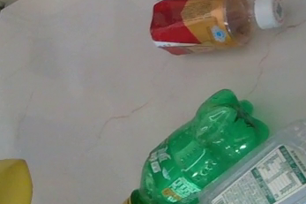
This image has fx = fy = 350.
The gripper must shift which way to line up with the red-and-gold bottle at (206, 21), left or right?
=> Right.
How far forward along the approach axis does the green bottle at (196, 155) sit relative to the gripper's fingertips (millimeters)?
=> Roughly 146 mm.
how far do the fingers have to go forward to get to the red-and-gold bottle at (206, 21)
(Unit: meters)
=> Roughly 0.232 m.
